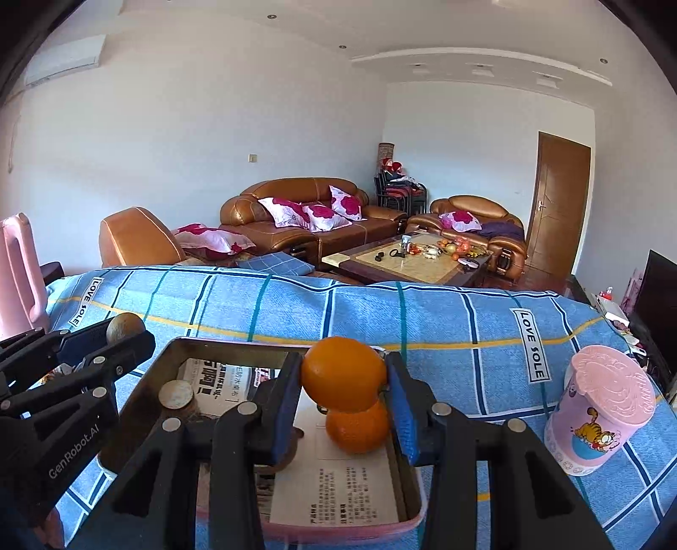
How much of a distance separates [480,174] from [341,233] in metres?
2.614

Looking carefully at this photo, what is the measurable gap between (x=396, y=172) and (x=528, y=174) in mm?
2104

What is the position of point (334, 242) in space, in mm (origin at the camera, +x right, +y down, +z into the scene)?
(-63, -432, 2258)

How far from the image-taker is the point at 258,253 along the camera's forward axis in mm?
1810

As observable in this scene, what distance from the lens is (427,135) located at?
11.554 feet

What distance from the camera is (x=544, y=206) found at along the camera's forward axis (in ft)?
9.356

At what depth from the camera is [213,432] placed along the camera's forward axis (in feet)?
0.228

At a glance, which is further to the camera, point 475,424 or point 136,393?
point 136,393

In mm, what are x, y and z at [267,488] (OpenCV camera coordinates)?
(-51, 135, 135)

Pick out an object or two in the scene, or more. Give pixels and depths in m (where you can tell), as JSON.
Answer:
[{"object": "smooth orange", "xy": [342, 374], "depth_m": 0.104}, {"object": "pink cup", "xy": [600, 413]}, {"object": "paper-lined tray", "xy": [169, 360], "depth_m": 0.197}]

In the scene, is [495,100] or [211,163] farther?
[495,100]

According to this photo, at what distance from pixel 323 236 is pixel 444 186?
102.18 inches

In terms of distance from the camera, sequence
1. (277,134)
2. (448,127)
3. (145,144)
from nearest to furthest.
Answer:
(145,144)
(277,134)
(448,127)

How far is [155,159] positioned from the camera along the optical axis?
1.590m

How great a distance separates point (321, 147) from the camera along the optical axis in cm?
302.8

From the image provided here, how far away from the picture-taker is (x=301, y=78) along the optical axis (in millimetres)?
2367

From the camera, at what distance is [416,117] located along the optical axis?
350.7 centimetres

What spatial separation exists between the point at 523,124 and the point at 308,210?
3.494 metres
